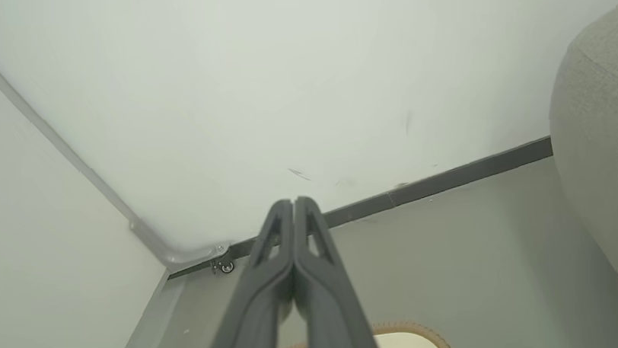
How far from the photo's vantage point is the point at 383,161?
2.947 feet

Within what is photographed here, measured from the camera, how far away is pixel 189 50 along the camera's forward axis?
2.636 ft

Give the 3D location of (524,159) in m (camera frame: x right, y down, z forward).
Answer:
(0.455, -0.028, 0.857)

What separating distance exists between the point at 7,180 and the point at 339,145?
0.76 m

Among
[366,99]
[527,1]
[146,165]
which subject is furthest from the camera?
[146,165]

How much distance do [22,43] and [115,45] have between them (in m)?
0.23

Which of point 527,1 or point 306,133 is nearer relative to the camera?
point 527,1

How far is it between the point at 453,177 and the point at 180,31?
664 millimetres

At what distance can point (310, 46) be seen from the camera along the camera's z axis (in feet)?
2.53

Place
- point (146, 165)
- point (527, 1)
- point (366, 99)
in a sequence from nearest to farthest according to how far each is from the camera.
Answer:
point (527, 1)
point (366, 99)
point (146, 165)

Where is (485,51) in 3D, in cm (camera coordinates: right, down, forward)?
(31.5, -21.8, 74.9)

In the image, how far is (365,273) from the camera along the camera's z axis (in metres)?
0.83

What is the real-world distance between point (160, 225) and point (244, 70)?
563 mm

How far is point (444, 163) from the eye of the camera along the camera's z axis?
0.89 m

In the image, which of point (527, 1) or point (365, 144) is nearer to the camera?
point (527, 1)

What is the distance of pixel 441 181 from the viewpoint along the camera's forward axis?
2.979 feet

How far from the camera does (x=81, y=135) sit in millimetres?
953

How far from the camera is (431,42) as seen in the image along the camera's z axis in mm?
748

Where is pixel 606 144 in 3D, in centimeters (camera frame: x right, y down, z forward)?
(28.8, -2.8, 39.8)

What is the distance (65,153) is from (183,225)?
1.196 ft

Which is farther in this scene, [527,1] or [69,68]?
[69,68]

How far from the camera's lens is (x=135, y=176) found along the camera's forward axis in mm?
1008

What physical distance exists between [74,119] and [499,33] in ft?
3.10
